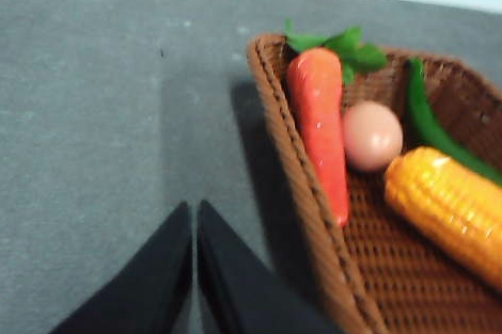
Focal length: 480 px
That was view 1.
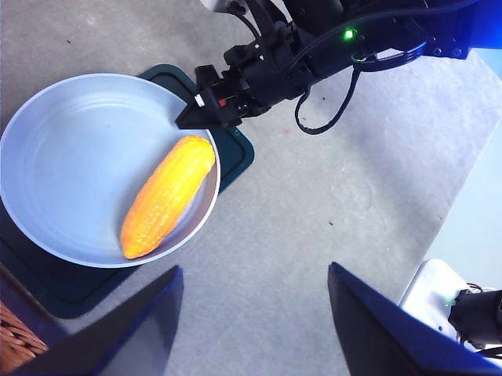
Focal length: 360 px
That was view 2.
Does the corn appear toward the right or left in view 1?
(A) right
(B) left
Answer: A
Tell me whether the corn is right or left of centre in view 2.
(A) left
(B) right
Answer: A
